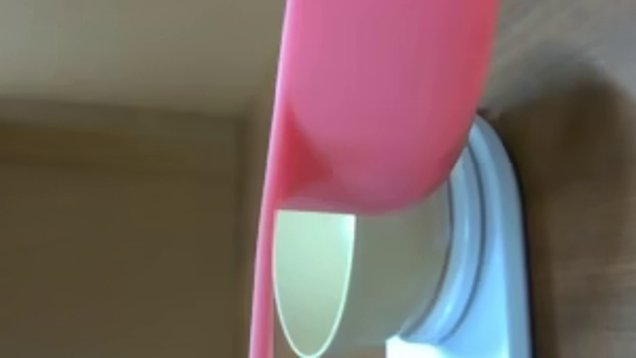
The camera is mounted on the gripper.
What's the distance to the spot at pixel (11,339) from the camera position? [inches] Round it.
42
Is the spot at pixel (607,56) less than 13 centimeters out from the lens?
no
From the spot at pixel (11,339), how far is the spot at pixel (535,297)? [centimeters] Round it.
95
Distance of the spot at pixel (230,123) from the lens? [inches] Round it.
48
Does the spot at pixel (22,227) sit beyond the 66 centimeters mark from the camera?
yes
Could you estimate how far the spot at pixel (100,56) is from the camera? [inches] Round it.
38
